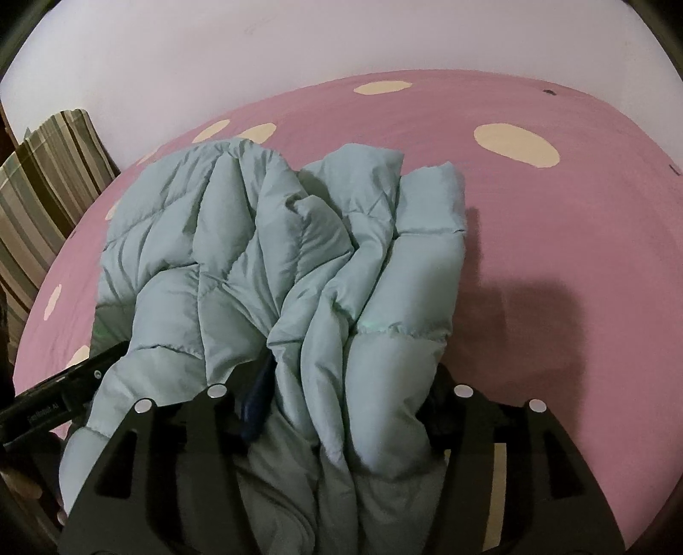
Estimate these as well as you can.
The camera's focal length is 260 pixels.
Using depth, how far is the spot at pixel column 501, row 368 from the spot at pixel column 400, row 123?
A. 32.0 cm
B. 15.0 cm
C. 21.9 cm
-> A
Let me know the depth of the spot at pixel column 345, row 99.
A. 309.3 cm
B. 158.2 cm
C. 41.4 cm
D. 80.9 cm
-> C
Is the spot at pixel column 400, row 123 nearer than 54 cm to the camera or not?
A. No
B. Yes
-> B
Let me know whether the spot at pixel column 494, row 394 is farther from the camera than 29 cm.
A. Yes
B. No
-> B
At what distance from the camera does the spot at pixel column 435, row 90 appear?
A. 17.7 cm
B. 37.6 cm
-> B
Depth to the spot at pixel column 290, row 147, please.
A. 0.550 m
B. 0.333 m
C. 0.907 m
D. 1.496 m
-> B
